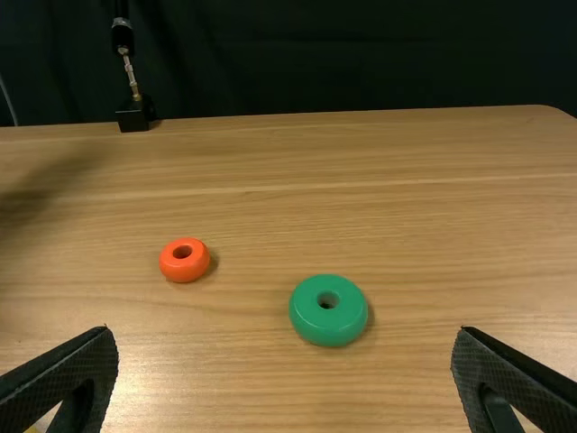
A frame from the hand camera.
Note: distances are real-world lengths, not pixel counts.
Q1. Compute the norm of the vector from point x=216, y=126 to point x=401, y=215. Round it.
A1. 34 cm

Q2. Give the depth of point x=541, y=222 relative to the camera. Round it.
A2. 35 cm

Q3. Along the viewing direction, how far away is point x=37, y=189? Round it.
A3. 43 cm

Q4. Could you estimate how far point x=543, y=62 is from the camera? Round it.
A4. 63 cm

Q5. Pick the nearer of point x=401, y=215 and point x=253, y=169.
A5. point x=401, y=215

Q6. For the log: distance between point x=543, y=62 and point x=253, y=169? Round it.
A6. 59 cm

